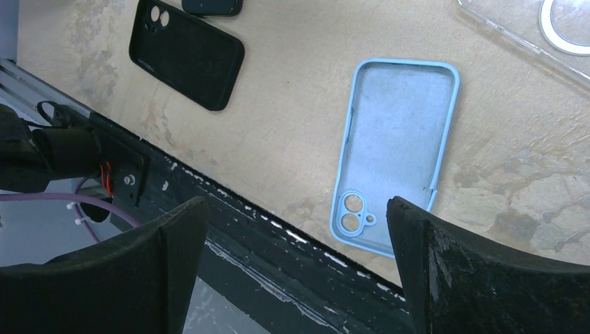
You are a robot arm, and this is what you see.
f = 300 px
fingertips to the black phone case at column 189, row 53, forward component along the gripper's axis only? Approx. 0.211 m.
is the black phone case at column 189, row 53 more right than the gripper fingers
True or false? False.
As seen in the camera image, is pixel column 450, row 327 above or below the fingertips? Below.
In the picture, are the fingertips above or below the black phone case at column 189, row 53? Below.
